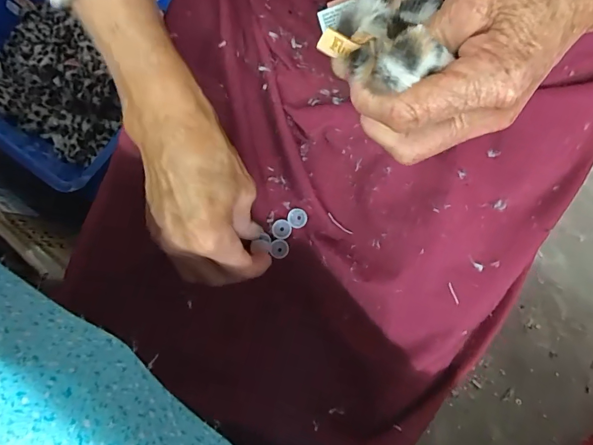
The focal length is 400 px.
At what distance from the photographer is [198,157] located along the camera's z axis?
9.40 inches

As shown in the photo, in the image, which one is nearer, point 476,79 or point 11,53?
point 476,79

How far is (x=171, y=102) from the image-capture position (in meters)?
0.238

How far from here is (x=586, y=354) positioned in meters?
0.857

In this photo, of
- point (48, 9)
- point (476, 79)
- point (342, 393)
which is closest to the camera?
point (476, 79)

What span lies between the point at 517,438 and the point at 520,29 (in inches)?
36.48

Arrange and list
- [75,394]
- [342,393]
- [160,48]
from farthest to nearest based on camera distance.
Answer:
[342,393]
[160,48]
[75,394]

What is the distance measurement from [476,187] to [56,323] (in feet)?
0.840

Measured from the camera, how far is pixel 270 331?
0.357 m

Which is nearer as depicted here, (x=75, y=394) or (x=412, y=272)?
(x=75, y=394)

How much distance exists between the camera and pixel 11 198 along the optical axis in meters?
0.696

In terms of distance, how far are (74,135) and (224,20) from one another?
76.5cm

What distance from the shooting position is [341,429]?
0.946 ft

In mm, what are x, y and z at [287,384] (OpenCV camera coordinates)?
(-7, 134, 328)

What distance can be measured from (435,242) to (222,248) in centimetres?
14.2

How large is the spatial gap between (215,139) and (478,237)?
0.616 ft

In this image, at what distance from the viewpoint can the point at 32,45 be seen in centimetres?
87.9

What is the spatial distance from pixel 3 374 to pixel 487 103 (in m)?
0.216

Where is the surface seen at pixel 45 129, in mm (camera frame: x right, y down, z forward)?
(-591, -220, 937)

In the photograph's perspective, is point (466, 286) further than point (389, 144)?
Yes

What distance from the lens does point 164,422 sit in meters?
0.151

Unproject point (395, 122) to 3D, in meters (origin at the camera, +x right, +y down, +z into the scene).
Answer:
(0.047, -0.047, 0.187)

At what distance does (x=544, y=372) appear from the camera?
86.0 centimetres
